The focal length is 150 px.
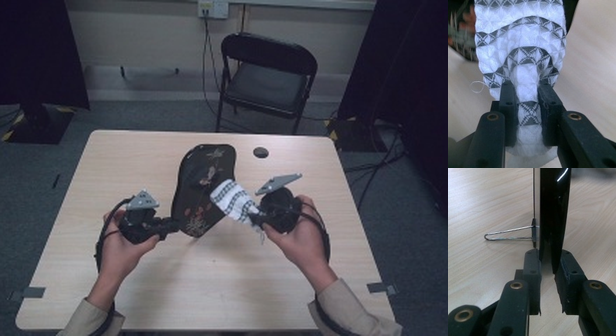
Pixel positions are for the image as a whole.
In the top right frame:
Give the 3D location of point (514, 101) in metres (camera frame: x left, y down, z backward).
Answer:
(0.009, 0.009, -0.077)

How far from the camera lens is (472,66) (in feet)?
0.803

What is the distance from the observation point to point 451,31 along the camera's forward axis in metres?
0.185

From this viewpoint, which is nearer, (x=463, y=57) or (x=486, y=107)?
(x=486, y=107)

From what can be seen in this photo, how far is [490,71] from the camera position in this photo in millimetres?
97

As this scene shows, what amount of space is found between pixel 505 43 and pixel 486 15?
0.027 metres

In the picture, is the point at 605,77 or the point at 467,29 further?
the point at 605,77

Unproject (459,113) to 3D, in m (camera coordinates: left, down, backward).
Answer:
(0.108, 0.044, -0.214)

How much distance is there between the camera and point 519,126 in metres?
0.081

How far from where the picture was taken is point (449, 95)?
0.221 m

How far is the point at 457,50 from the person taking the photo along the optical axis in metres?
0.215

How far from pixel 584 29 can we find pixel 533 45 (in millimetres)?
258

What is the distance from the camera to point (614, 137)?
0.802 ft

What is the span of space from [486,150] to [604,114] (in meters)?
0.244

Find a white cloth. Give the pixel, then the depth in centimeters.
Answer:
(521,45), 9.2 centimeters

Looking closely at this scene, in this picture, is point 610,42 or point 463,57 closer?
point 463,57

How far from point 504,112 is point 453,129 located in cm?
17.2

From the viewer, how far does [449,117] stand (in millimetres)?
210
